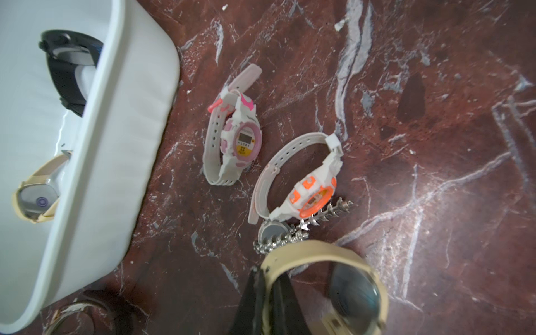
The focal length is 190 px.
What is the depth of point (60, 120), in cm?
20.9
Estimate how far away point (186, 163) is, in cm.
16.6
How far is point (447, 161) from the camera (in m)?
0.11
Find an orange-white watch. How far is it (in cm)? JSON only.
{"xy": [311, 193], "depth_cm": 10.2}
